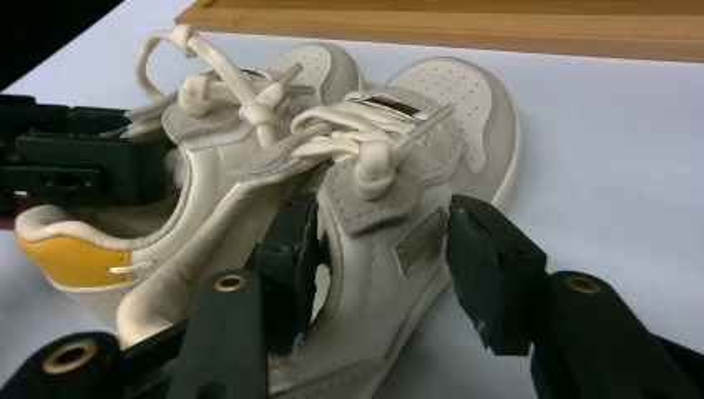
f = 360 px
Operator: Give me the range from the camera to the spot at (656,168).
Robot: about 13.7 centimeters
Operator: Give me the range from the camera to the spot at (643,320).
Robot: about 11.1 centimeters
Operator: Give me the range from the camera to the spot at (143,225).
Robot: about 12.1 centimeters
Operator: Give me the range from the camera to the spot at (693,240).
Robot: about 11.9 centimeters
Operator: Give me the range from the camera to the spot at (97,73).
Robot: about 32.6 centimeters
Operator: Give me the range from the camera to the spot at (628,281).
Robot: about 11.8 centimeters
